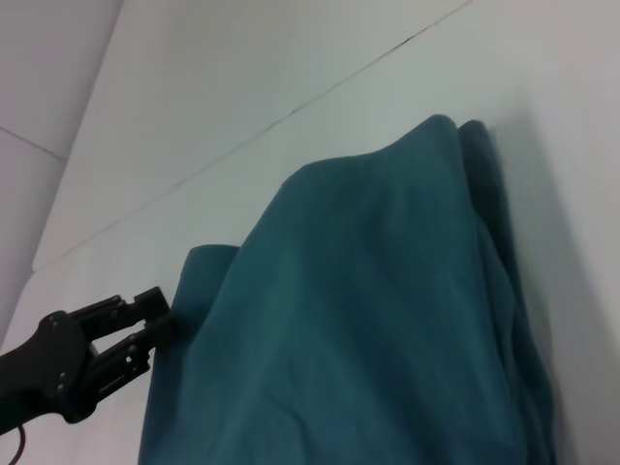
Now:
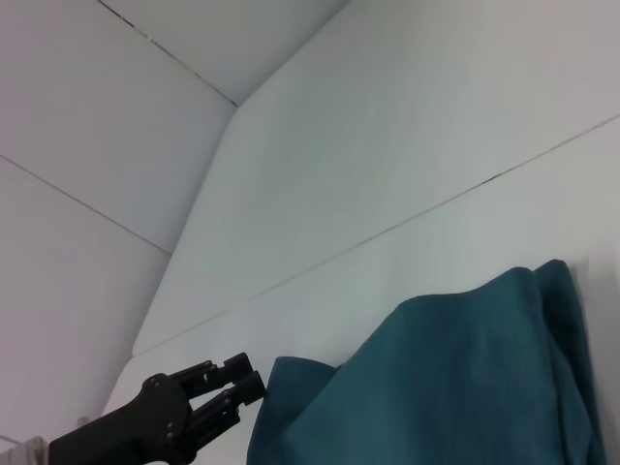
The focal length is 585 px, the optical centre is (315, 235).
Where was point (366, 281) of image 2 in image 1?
[275, 167]
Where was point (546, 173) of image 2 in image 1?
[463, 29]
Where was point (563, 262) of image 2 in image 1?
[481, 122]
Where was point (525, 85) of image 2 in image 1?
out of view
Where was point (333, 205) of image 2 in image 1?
[237, 89]
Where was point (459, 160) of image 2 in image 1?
[370, 24]
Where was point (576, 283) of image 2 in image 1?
[496, 145]
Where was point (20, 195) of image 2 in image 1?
out of view
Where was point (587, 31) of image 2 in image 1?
out of view
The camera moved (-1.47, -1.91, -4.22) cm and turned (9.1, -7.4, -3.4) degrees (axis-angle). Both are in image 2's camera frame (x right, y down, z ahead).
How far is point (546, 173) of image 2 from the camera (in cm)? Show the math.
Match in image 1: (463, 29)
Lens distortion: small
Corrected for the turn = (463, 29) rotated by (-9.1, 7.4, 3.4) degrees = (548, 134)
Parallax in y = 134 - 173 = -39 px
Pixels from centre = 134 - 235 = -101 px
Depth = (focal length · move down - pixels from centre · move ahead) / parallax = (585 · (-1.91) - (-101) · (-4.22)) / (-39) = (-1117.35 - 426.22) / (-39) = -1543.57 / (-39) = 39.6 cm
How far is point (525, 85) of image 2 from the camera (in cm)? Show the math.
Match in image 1: out of view, so can't triangulate
Estimated depth ≈ 48.2 cm
